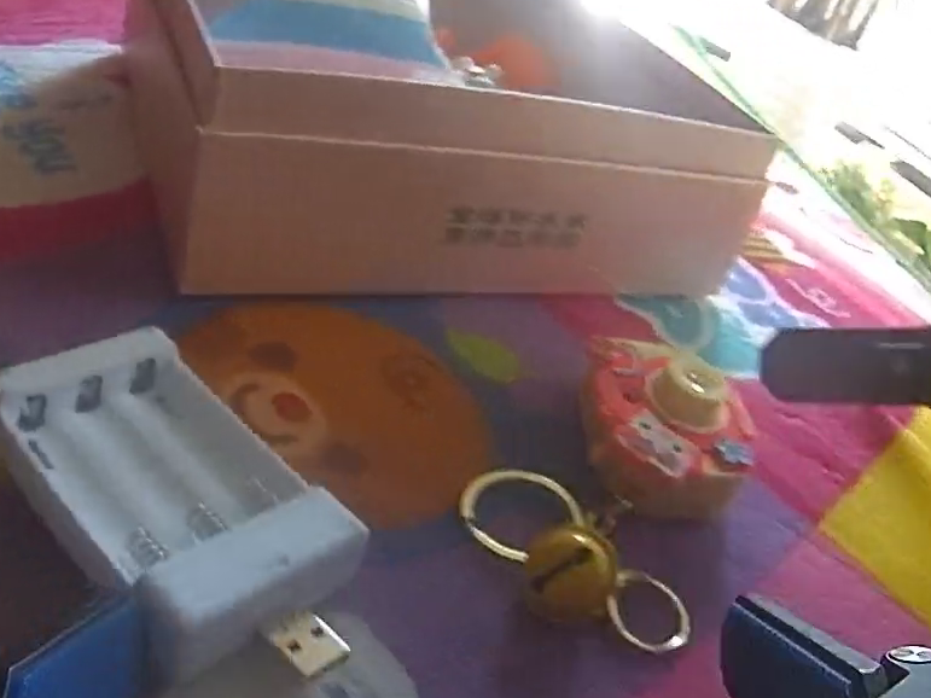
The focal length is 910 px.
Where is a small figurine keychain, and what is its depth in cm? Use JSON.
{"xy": [577, 577], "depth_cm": 18.7}
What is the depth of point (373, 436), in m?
0.22
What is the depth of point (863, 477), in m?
0.27
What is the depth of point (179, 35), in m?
0.25
